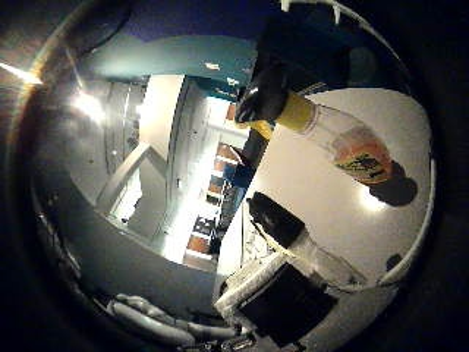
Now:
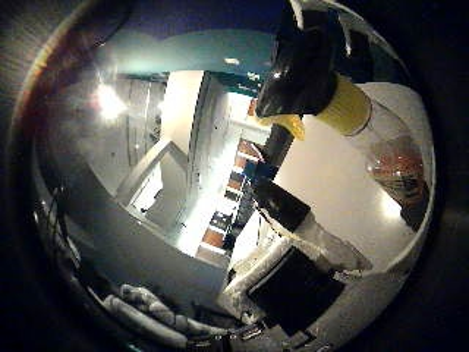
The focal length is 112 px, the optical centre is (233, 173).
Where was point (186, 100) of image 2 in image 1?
[165, 104]
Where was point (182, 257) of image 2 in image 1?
[169, 265]
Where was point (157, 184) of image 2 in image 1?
[136, 191]
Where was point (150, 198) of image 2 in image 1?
[130, 207]
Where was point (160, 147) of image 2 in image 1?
[139, 153]
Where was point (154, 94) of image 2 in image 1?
[134, 98]
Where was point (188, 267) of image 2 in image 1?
[176, 275]
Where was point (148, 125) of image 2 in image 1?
[126, 130]
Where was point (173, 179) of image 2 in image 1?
[153, 186]
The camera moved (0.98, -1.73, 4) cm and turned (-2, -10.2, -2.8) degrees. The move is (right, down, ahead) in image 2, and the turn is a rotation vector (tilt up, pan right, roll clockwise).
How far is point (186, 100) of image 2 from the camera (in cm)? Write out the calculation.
In image 1: (165, 104)
Lens distortion: too large to triangulate
Estimated depth ≈ 294.5 cm
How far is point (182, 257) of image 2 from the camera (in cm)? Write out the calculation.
In image 1: (169, 265)
Lens distortion: too large to triangulate
Estimated depth ≈ 172.6 cm
